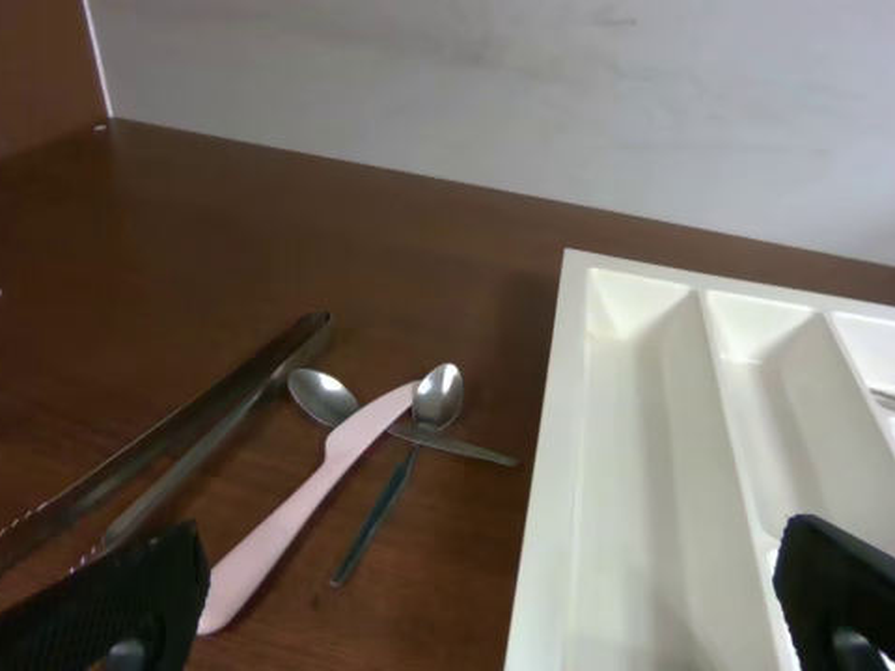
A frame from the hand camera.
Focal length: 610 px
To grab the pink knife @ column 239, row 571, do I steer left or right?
left
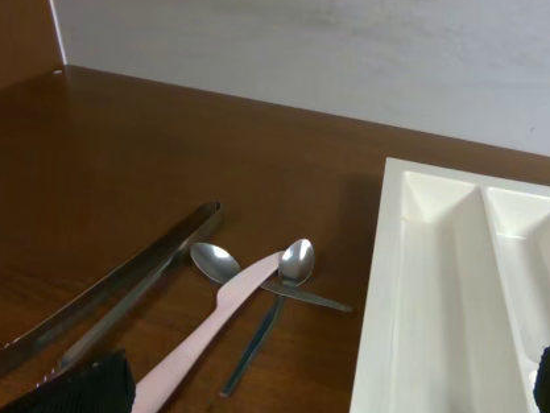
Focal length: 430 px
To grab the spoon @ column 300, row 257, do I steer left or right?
left
